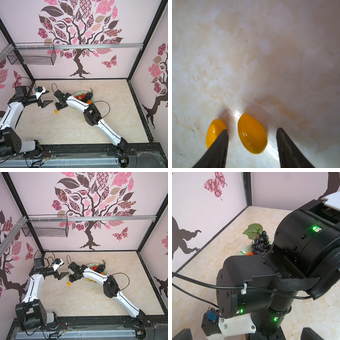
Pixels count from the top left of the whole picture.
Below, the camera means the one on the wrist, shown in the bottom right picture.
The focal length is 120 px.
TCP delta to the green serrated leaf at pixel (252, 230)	Right 34 mm, up 12 mm and forward 392 mm.
